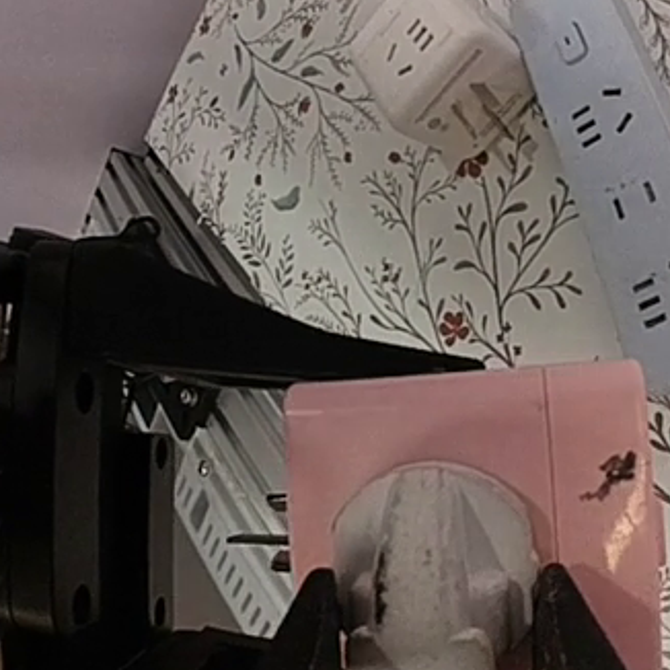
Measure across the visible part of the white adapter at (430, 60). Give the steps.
Actual size: about 7.8 cm
Opposite edges: (373, 14), (513, 126)
Size in pixels = sqrt((513 - 373)^2 + (126 - 14)^2) = 179 px
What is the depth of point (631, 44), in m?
0.245
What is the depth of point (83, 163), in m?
0.623
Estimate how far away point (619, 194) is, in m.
0.236
